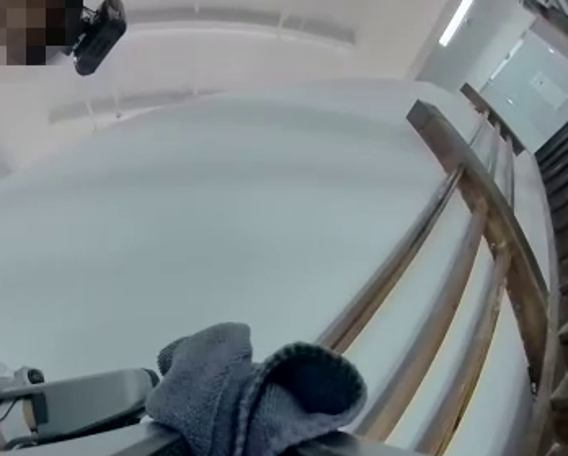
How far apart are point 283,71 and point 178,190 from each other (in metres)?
3.98

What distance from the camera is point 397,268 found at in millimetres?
599

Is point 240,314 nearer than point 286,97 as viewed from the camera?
Yes

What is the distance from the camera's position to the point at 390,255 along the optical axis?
0.75m

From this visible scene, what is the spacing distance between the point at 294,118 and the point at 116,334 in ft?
3.29

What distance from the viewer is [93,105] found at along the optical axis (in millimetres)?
3097

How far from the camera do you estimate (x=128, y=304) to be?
46.1cm

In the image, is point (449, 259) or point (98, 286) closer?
point (98, 286)

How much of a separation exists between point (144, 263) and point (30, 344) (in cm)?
34.3

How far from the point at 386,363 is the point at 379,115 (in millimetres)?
1231

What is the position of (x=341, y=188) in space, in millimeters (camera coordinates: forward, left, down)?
(865, -195, -134)

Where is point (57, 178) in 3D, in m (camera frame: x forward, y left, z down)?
(0.603, 0.686, -0.203)

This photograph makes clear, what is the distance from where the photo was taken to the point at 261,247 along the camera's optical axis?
2.106 feet

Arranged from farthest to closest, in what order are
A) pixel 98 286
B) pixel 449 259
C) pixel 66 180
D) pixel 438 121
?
pixel 438 121 → pixel 449 259 → pixel 66 180 → pixel 98 286

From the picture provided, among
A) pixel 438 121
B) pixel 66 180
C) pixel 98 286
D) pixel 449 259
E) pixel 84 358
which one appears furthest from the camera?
pixel 438 121

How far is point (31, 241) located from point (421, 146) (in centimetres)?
166.0

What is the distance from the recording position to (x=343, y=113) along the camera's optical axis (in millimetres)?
1194

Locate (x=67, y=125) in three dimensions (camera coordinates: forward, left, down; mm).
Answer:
(2991, 3162, -1833)

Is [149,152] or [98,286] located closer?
[98,286]

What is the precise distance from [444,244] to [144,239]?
3.273ft

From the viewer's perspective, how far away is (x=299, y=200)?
2.547 feet

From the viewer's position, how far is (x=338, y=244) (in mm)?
722

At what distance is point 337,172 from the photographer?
909 millimetres
